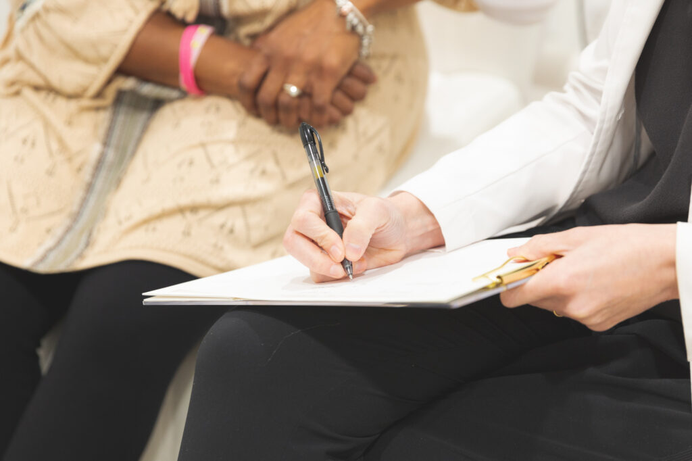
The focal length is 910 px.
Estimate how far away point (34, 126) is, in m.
1.00
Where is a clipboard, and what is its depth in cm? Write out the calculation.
Position in the image: (371, 286)
Edges: (144, 299), (553, 258)
Apparent size = √((553 − 144)² + (299 − 258)²) = 411 px
Actual size ≈ 30.8 cm
Distance = focal length × actual size / apparent size = 910 × 30.8 / 411 = 68.2 cm
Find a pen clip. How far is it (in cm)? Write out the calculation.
Position in the image: (321, 149)
Edges: (311, 125), (327, 172)
Apparent size = √((327 − 311)² + (172 − 125)²) = 50 px
Actual size ≈ 4.2 cm
Distance = focal length × actual size / apparent size = 910 × 4.2 / 50 = 76.4 cm
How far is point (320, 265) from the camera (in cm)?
71.1
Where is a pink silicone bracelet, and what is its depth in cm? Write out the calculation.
Position in the image: (192, 55)
Edges: (186, 90), (196, 24)
Apparent size = √((196 − 186)² + (90 − 24)²) = 67 px
Actual size ≈ 7.4 cm
Distance = focal length × actual size / apparent size = 910 × 7.4 / 67 = 100.5 cm
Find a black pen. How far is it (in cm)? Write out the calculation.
Position in the image: (323, 185)
Edges: (304, 122), (351, 278)
Apparent size = √((351 − 304)² + (278 − 122)²) = 163 px
Actual size ≈ 13.3 cm
Distance = focal length × actual size / apparent size = 910 × 13.3 / 163 = 74.3 cm
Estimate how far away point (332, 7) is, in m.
1.00
